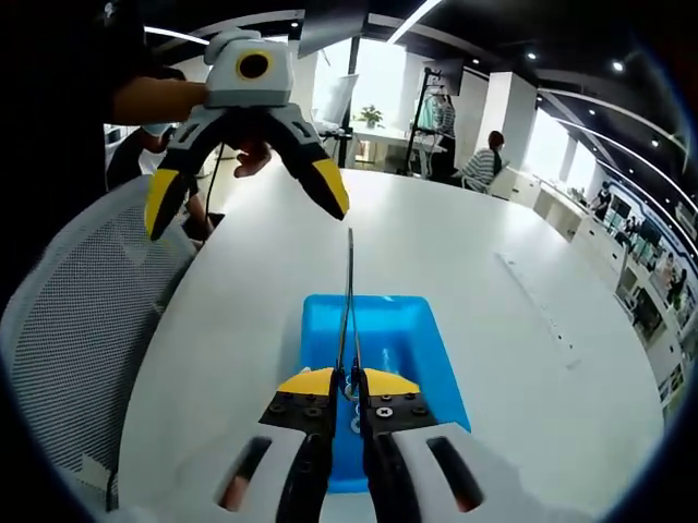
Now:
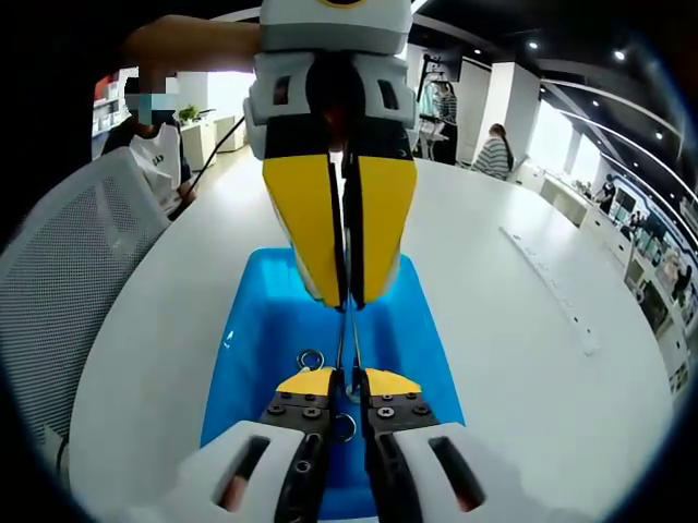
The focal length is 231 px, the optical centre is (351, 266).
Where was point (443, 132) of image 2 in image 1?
[441, 144]
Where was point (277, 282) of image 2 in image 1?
[321, 317]
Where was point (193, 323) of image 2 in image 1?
[244, 350]
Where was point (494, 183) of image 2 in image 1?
[490, 204]
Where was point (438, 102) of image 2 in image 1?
[437, 114]
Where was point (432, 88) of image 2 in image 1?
[432, 101]
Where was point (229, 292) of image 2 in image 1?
[273, 322]
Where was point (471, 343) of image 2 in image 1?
[470, 359]
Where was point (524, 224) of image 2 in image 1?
[518, 247]
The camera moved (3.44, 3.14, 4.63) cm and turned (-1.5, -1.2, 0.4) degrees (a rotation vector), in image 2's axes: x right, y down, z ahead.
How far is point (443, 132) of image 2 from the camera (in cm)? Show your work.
In image 1: (441, 144)
Lens distortion: too large to triangulate
Estimated depth ≈ 194.1 cm
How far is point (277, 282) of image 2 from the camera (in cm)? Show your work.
In image 1: (321, 317)
Lens distortion: small
With the camera's turn undone = (321, 317) rotated by (1.5, 1.2, -0.4) degrees = (326, 311)
Disparity in x = 326 − 277 = 49 px
Pixels from centre = 326 − 351 = -25 px
Depth = (focal length × move right − pixels from centre × move ahead) / disparity = (231 × 3.44 − (-25) × 4.63) / 49 = (794.64 − (-115.75)) / 49 = 910.39 / 49 = 18.6 cm
